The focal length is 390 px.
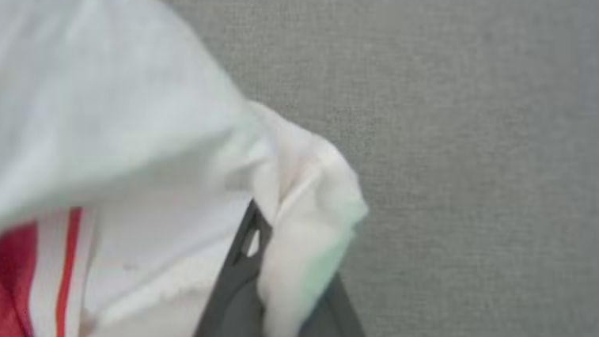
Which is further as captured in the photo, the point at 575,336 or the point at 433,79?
the point at 433,79

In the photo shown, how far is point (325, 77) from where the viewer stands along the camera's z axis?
0.214 metres

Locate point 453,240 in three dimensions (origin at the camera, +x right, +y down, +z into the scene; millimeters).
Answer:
(74, 34, 190)

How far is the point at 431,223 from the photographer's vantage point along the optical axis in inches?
7.56

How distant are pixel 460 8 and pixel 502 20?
0.025 metres

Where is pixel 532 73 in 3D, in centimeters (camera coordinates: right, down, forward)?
(12.9, -5.3, 22.4)

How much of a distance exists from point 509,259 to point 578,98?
10.2 centimetres

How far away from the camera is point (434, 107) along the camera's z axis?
21.2 centimetres

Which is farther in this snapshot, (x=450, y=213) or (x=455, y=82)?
(x=455, y=82)

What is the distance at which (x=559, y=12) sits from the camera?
0.241m

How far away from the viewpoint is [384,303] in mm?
179

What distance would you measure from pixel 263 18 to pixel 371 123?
8.8cm

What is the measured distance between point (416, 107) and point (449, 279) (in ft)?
0.292

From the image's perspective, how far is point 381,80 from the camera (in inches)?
8.49

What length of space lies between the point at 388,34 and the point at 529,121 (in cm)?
8.9

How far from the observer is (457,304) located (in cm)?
18.1

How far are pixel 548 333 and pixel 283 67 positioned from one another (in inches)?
7.24

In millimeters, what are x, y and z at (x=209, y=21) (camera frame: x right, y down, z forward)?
(-52, -85, 223)

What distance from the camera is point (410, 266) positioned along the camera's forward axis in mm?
185

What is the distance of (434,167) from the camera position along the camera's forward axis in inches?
7.93
